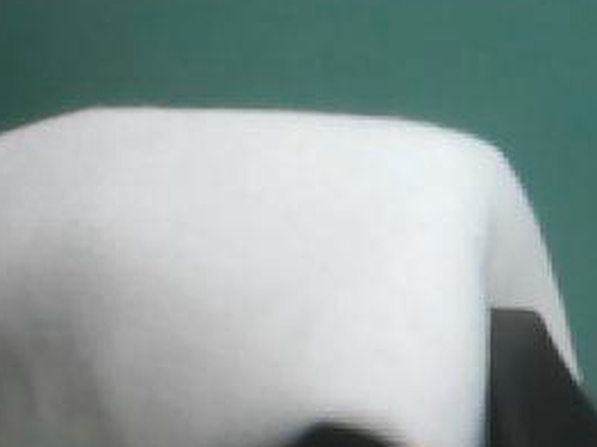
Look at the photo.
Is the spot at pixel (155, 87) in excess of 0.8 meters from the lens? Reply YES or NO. NO
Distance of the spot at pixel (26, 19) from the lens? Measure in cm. 40.0
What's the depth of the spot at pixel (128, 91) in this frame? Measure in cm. 39.2
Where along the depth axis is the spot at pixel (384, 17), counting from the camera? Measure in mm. 409
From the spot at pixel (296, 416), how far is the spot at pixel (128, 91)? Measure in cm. 31.3
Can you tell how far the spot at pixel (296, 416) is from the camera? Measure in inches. 3.6
